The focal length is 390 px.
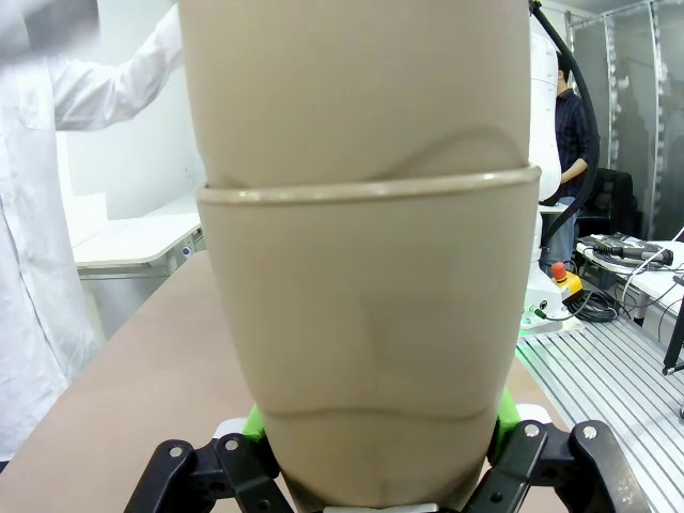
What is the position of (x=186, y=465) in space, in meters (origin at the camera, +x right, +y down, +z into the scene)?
(-0.040, 0.052, 0.084)

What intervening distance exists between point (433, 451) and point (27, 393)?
0.617 m

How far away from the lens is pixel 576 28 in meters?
3.057

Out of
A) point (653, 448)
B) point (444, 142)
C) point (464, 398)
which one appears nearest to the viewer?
point (444, 142)

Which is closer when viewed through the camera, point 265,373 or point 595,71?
point 265,373

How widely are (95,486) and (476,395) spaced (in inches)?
14.57

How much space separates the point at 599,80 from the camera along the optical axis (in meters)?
2.953

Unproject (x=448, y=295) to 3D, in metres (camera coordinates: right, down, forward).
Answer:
(0.018, 0.006, 0.064)

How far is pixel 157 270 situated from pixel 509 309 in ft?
3.975

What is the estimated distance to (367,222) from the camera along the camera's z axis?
58 millimetres

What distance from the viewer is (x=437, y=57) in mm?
49

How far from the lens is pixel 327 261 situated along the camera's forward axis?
2.41 inches

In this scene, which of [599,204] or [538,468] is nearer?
[538,468]

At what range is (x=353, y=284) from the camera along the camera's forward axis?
0.205 feet

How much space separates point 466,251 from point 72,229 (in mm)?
1453

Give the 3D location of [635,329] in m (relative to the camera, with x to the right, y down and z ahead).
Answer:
(0.718, 0.164, 0.750)

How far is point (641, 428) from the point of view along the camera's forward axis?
1.492 ft

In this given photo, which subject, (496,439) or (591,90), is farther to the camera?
(591,90)

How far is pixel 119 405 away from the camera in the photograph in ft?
1.274

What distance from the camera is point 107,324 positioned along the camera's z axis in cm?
166.7

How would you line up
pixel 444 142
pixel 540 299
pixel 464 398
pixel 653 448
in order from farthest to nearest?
pixel 540 299 → pixel 653 448 → pixel 464 398 → pixel 444 142

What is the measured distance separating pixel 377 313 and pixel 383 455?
0.038 m

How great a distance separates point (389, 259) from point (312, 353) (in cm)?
2.3
